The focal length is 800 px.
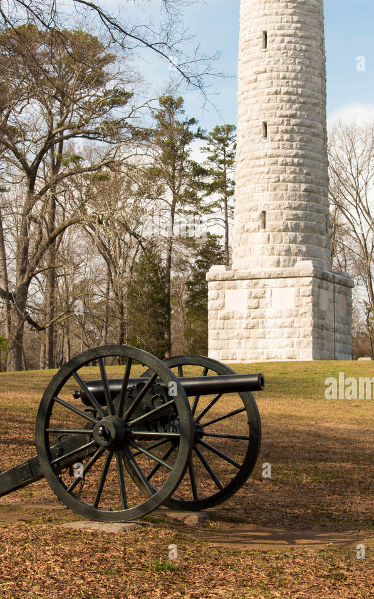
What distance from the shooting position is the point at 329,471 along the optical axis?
9.84 metres

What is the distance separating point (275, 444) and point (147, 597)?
717 centimetres

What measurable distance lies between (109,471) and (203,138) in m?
37.0

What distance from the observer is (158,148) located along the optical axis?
1913 cm

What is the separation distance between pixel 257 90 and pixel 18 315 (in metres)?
9.59

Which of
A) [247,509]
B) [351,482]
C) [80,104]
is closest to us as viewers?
[247,509]

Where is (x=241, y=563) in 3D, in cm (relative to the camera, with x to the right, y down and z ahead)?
(36, 174, 540)

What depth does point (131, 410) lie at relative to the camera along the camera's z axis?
5.88 m

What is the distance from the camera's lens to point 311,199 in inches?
916

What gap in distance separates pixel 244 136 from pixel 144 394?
18.8m

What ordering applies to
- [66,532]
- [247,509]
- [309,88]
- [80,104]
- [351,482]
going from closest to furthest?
1. [66,532]
2. [247,509]
3. [351,482]
4. [80,104]
5. [309,88]

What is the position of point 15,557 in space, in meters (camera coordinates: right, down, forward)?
(-1.09, 1.64, 5.16)

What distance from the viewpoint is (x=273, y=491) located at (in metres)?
8.65

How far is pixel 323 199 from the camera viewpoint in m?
23.8

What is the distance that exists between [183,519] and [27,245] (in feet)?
53.9

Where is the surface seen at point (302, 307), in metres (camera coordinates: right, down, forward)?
(3.27, 0.21, 22.65)

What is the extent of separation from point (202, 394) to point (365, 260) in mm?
35765

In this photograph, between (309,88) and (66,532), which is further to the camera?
(309,88)

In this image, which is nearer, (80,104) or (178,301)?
(80,104)

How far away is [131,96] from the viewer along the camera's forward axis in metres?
20.5

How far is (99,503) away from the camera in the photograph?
7341 mm

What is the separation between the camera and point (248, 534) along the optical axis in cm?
650

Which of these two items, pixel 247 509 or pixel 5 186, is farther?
pixel 5 186
